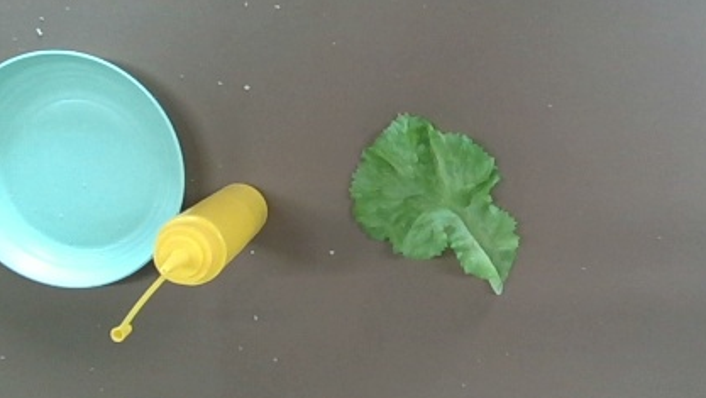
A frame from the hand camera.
Before I pick it up, is the lettuce leaf wider than 93 millimetres?
A. No B. Yes
B

What's the 3D distance the plate located at (66, 166) to the bottle located at (202, 239)?
A. 374 millimetres B. 642 millimetres C. 218 millimetres D. 1103 millimetres
C

The lettuce leaf is how far from the camera?
A. 980 millimetres B. 309 millimetres C. 551 millimetres
C

Find the depth of the bottle.
A. 656 millimetres B. 418 millimetres C. 266 millimetres
B

